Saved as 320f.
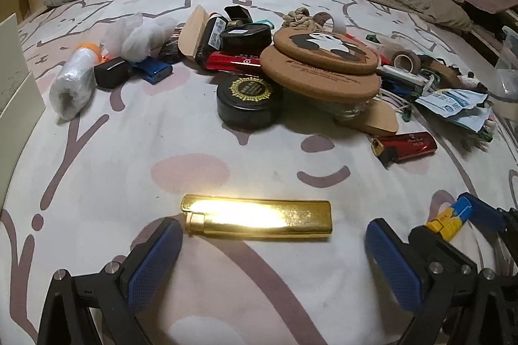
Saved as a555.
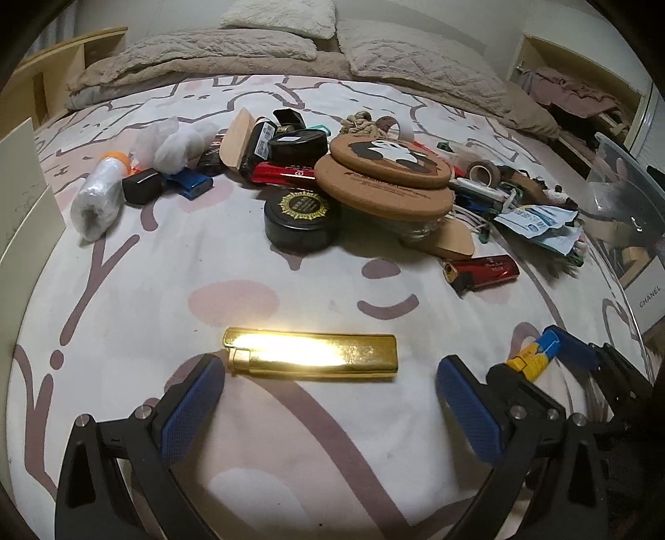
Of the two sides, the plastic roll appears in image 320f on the right.
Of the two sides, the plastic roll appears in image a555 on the right.
